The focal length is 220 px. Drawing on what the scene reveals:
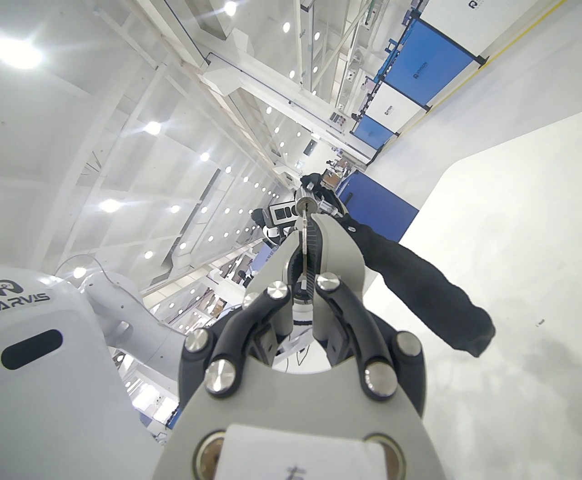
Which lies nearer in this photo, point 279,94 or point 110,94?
point 110,94

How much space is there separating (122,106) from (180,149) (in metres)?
1.221

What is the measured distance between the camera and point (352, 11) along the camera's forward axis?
446.6 centimetres

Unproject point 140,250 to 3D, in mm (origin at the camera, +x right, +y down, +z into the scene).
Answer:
(-3112, 374, 4186)

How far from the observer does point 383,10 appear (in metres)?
3.938

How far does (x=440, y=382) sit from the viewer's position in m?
0.312

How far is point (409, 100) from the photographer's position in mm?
4059

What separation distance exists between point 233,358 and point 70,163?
3685 millimetres

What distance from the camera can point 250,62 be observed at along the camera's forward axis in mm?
3360

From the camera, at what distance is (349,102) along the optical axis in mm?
5850

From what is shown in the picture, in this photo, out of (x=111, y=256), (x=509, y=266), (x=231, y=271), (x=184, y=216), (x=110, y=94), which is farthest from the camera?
(x=231, y=271)

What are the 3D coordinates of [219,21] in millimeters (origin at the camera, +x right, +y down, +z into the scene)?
(-1128, -3049, 2936)

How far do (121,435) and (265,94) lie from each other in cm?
437.8

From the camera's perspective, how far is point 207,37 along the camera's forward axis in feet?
9.540

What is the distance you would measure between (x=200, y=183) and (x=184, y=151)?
93.5cm

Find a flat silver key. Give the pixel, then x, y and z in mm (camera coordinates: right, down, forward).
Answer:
(305, 239), at (5, 4, 115)

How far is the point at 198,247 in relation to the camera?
5960mm

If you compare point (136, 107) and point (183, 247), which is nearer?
point (136, 107)
